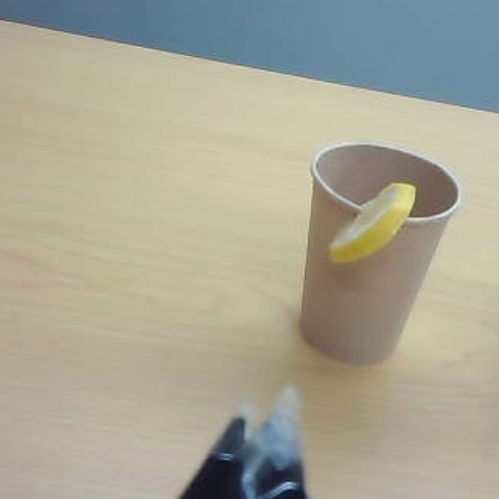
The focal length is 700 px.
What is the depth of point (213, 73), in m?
0.69
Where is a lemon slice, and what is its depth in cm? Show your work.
Location: (381, 216)
Edges: (342, 261), (410, 185)
Apparent span = √((410 - 342)² + (261 - 185)²) = 102 px
Actual span ≈ 4.4 cm
Distance = focal length × actual span / apparent span = 700 × 4.4 / 102 = 30.2 cm
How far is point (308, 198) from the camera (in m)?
0.50
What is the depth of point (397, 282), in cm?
33.2
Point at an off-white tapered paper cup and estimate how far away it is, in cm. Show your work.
Location: (358, 302)
Edges: (314, 346), (400, 149)
Apparent span = √((400 - 314)² + (346 - 149)²) = 215 px
Actual span ≈ 11.1 cm
Distance = focal length × actual span / apparent span = 700 × 11.1 / 215 = 36.1 cm
